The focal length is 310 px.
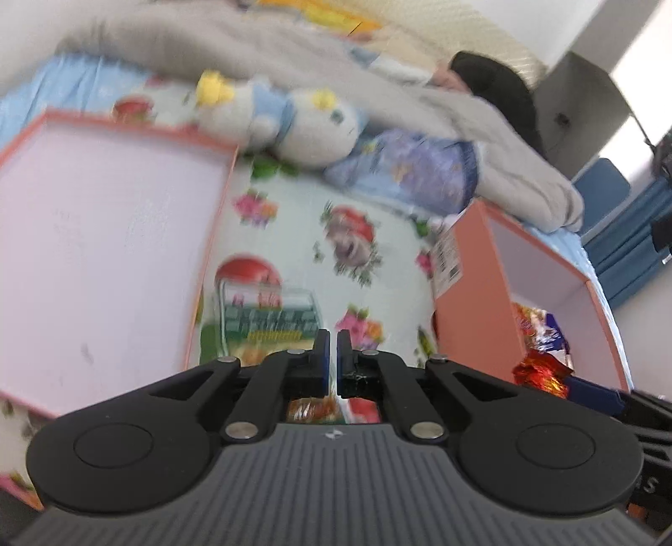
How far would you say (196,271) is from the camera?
0.281m

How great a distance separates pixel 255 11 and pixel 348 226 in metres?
0.965

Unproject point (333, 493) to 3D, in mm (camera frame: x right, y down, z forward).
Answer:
(-1, 39, 43)

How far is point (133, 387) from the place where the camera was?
0.193m

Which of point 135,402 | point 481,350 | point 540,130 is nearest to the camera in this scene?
point 135,402

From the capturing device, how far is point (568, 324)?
1.599 feet

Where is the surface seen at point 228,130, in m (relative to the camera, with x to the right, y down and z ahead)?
(-0.134, -0.164, 0.348)

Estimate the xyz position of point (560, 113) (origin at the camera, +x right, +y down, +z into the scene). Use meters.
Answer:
(1.622, -1.092, 1.669)

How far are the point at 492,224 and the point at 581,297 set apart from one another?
0.284m

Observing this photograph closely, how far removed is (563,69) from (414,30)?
3.569 feet

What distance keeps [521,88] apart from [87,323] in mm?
1457

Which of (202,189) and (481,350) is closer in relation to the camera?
(481,350)

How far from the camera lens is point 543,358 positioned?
16.0 cm

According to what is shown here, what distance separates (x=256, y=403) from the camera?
0.229 feet

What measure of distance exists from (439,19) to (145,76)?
67.03 inches

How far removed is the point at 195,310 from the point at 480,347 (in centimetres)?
27.3

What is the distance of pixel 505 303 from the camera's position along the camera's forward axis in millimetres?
279

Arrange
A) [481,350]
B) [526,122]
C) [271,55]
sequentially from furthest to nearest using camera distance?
[526,122], [271,55], [481,350]

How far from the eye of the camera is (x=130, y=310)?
0.745 ft

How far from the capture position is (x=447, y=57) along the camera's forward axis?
152.8 centimetres

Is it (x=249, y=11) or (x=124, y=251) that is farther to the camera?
(x=249, y=11)

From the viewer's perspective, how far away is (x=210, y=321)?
261 mm

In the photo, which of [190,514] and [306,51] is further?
[306,51]
